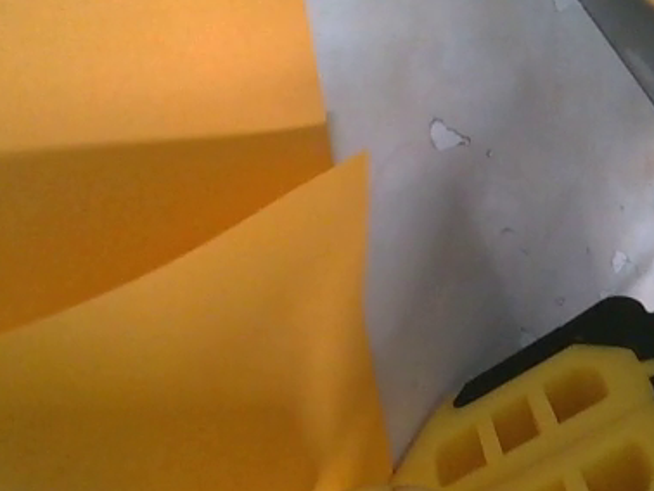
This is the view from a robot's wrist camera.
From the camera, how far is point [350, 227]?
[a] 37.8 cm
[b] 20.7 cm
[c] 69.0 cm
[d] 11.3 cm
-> [d]
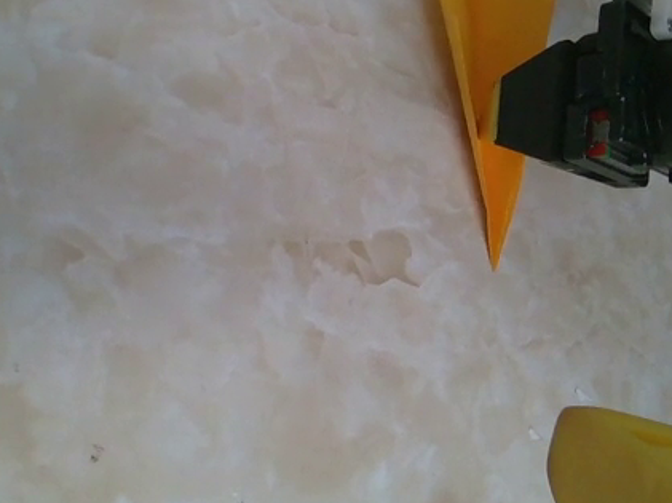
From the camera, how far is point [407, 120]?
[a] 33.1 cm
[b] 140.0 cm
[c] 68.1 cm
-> [a]
